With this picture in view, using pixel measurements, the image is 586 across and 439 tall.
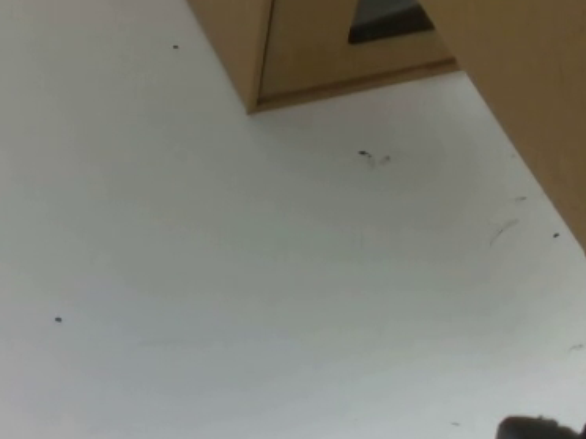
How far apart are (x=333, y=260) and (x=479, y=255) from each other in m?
0.068

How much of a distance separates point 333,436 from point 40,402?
121 millimetres

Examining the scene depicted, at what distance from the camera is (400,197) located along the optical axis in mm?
473

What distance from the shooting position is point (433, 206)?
47.1 cm

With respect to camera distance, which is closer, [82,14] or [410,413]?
[410,413]

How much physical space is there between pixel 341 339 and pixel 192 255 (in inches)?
3.14

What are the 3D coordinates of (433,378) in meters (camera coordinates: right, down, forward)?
(0.059, 0.067, 0.407)

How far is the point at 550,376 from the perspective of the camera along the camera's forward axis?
41.3 cm

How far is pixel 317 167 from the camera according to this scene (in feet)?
1.584

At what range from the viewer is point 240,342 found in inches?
16.17

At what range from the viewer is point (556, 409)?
1.320ft

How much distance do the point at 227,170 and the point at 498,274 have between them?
0.139 metres

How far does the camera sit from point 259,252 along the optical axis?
445mm

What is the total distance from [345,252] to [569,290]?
3.96 inches

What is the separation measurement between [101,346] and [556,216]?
22.5 centimetres

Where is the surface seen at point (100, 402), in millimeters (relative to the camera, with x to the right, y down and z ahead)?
(-80, 76, 386)

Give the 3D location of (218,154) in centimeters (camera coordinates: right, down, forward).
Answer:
(-3.8, -3.3, 48.4)

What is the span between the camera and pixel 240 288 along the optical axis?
430mm

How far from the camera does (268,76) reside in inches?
19.00
